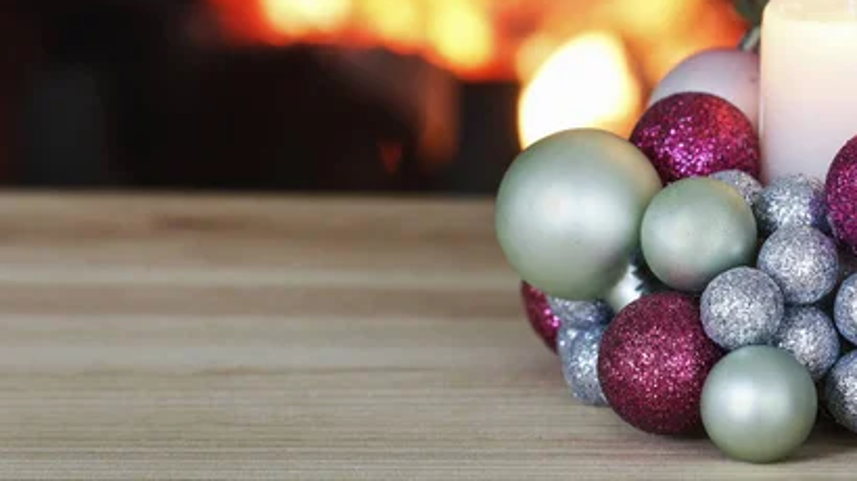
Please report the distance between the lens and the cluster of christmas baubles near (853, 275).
The z-distance from the camera to the cluster of christmas baubles near (853, 275) is 75.7 centimetres.

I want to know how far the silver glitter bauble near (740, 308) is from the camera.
The silver glitter bauble near (740, 308) sits 74.2 centimetres from the camera.

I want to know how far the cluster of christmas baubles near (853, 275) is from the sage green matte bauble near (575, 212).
Measured point to point, the cluster of christmas baubles near (853, 275) and the sage green matte bauble near (575, 212) are 8.3 centimetres apart.

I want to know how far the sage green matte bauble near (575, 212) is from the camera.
The sage green matte bauble near (575, 212) sits 76.5 centimetres from the camera.

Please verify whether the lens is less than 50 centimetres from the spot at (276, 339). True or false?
false

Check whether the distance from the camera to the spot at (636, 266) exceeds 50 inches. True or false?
false

